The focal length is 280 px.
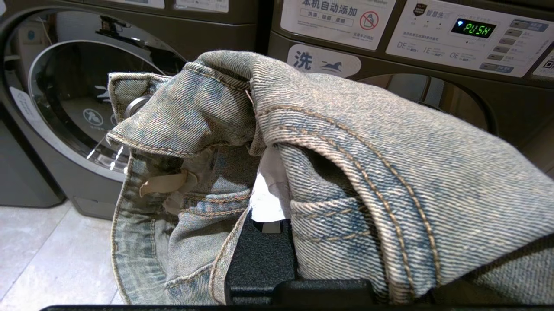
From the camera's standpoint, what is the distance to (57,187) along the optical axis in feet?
3.628

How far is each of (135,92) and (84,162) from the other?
842 mm

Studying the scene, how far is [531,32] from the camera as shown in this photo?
19.27 inches

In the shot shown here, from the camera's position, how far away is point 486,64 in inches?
21.02

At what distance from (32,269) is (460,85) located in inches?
55.40

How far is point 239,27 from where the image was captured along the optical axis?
1.874ft

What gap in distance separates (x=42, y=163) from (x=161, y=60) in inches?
29.08

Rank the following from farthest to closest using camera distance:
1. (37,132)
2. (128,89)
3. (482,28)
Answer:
(37,132) > (482,28) > (128,89)

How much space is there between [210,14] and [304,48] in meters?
0.193

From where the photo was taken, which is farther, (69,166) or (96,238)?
(96,238)

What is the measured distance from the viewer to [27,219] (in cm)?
109.6

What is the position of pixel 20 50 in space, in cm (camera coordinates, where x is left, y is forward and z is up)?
(56.6, 62.4, 23.0)

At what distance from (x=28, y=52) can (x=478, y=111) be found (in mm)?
1013

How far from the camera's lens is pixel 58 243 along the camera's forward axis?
1.051 m

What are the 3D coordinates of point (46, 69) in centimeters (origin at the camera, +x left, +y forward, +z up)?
(53.8, 65.8, 20.0)

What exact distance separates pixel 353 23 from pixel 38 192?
1.235 m

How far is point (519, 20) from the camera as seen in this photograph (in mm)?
476

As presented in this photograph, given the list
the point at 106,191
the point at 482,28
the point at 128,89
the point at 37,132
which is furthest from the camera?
the point at 106,191

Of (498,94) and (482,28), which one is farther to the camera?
(498,94)

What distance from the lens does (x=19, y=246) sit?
1.025m

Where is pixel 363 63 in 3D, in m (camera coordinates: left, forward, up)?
(-0.174, 0.560, 0.182)

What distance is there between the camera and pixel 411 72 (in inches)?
22.16

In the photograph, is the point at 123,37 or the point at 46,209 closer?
the point at 123,37
